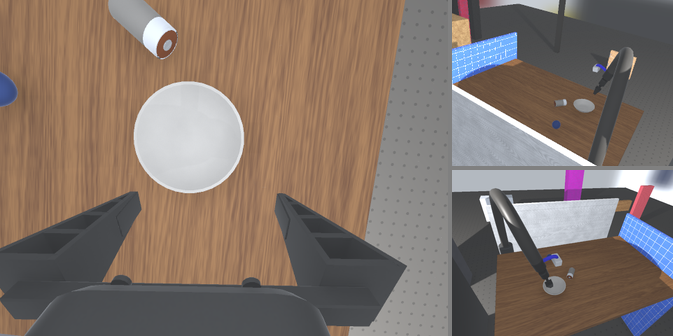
Relative to the camera, the spot at x=70, y=47 sits at a depth of 211 millimeters.
In this photo, of the spot at x=244, y=265 and the battery at x=145, y=26, the one closer to the camera is the battery at x=145, y=26.
Going straight from the bowl at x=188, y=137 to the battery at x=145, y=26 covers 112 millimeters.
The bowl at x=188, y=137 appears at a camera distance of 214 millimeters.
